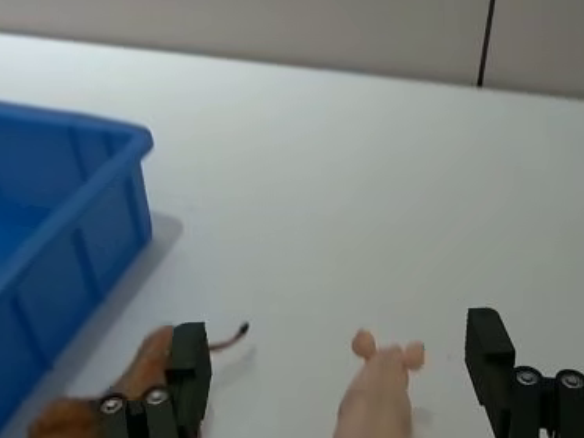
greater camera distance (point (x=547, y=318), point (x=392, y=243)): Point (x=392, y=243)
point (x=320, y=287)-point (x=348, y=150) closer to camera: Point (x=320, y=287)
depth of point (x=268, y=227): 39.0 centimeters
camera depth of point (x=127, y=83): 54.2 centimeters
point (x=476, y=133) depth from viewpoint: 46.5 centimeters
